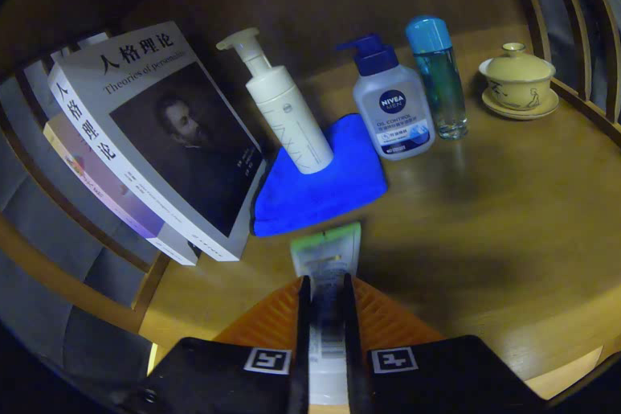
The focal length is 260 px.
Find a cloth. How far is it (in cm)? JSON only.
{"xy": [304, 198], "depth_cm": 23.4}
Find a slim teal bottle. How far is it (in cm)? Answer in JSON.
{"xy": [425, 30], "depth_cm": 16.5}
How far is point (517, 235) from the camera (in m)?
0.143
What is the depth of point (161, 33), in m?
0.195
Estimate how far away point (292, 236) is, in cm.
23.3
